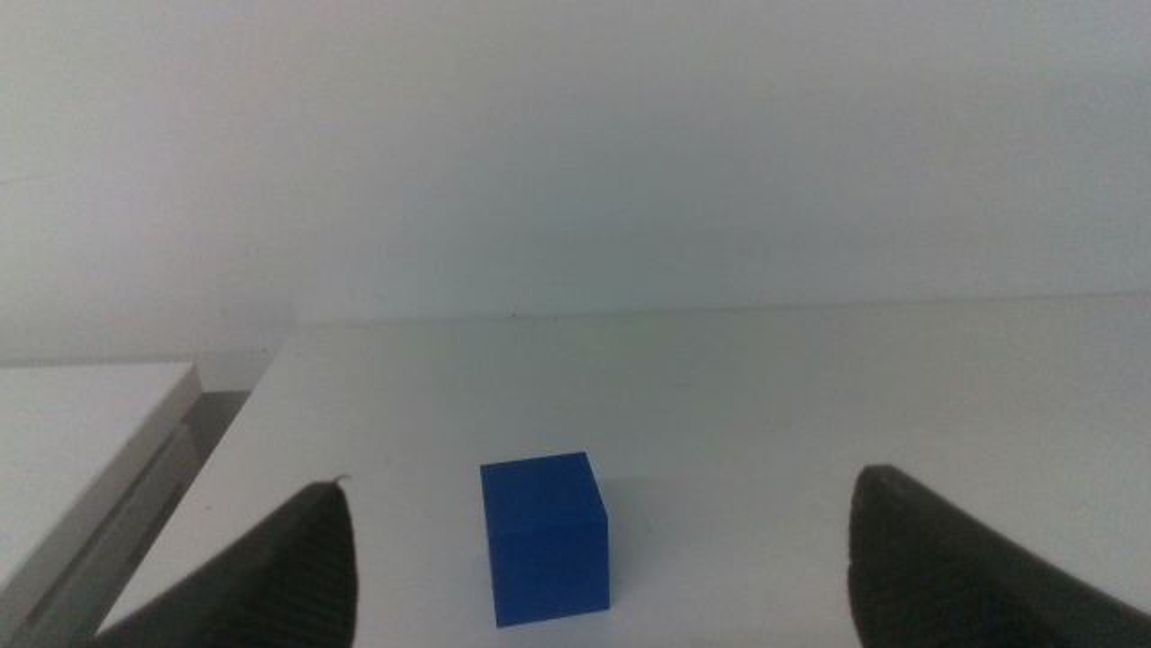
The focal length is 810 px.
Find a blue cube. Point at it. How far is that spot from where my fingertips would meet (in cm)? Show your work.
Where the fingertips would meet: pixel (601, 537), depth ~ 11.9 cm
Blue cube: pixel (544, 539), depth ~ 32.8 cm
Forward = object depth - fingertip depth = 32.8 - 11.9 = 20.9 cm
Right of the fingertips ~ -1.6 cm
Down from the fingertips ~ 5.5 cm
Total distance = sqrt(forward**2 + right**2 + down**2) = sqrt(20.9**2 + (-1.6)**2 + 5.5**2) = 21.7 cm
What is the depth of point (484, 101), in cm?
56.1
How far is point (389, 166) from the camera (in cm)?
58.0
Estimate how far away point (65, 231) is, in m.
0.59
